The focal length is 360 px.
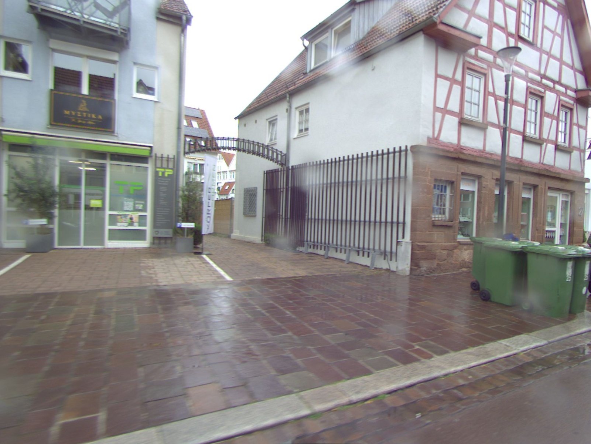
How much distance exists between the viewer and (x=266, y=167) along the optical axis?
15.2m

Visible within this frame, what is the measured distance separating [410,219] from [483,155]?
3.17 meters

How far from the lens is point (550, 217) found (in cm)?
1211

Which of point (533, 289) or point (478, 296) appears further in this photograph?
point (478, 296)

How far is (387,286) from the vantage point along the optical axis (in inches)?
364

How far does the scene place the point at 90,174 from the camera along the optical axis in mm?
18366

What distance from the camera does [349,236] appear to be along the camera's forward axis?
423 inches

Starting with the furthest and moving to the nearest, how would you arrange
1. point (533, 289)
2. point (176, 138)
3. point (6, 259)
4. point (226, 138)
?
point (226, 138), point (176, 138), point (6, 259), point (533, 289)

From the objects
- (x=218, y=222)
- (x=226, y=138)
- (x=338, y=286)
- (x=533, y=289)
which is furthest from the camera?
(x=218, y=222)

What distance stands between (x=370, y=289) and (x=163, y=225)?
693 centimetres

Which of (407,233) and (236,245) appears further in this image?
(236,245)

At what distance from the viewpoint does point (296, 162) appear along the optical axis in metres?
13.1

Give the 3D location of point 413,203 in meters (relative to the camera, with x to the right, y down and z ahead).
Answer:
(2.93, -0.45, 8.81)

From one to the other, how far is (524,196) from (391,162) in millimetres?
5631

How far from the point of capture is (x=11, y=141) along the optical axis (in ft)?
35.5

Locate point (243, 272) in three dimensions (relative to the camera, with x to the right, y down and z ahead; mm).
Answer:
(-1153, 1098, 8380)

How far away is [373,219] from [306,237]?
332cm

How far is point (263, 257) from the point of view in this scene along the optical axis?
10438mm

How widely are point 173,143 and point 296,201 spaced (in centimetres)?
443

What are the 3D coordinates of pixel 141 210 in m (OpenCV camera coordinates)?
(-4.94, -0.34, 12.14)

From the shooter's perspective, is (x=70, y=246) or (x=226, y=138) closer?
(x=70, y=246)

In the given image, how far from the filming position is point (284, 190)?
1367 cm

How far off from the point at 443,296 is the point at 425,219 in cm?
204
